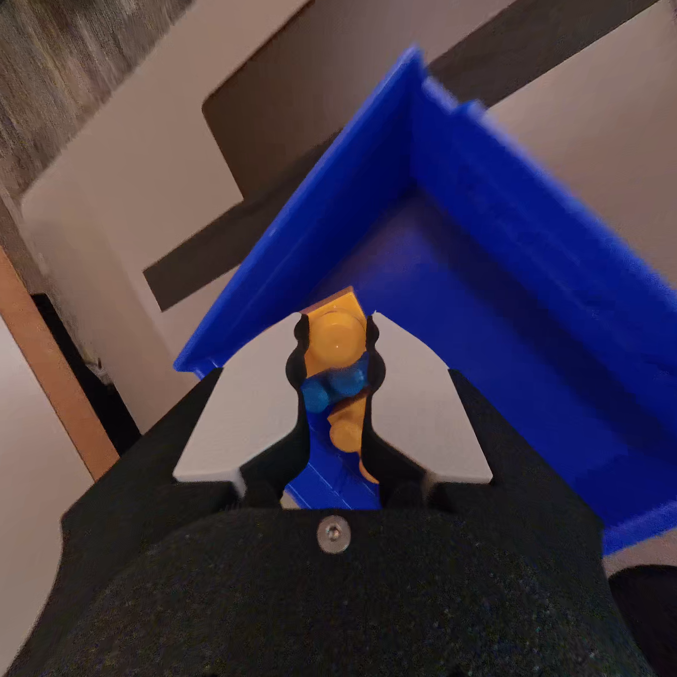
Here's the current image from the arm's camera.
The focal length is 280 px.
Is the yellow block seen at (x=335, y=339) less than 2.2 in from the camera? Answer in JSON.
Answer: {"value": false}
Tell me which of the spot at (x=198, y=359) and the spot at (x=218, y=164) sits nearer to the lens. Answer in JSON.
Answer: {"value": "spot at (x=198, y=359)"}
Which one is more distant from the lens: the spot at (x=258, y=306) or the spot at (x=132, y=626)? Answer in JSON.
Answer: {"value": "spot at (x=258, y=306)"}
Let me check the distance from the yellow block seen at (x=335, y=339) to the spot at (x=258, y=306). Give it in inches. Round it. Answer in JSON.
Answer: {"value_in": 4}
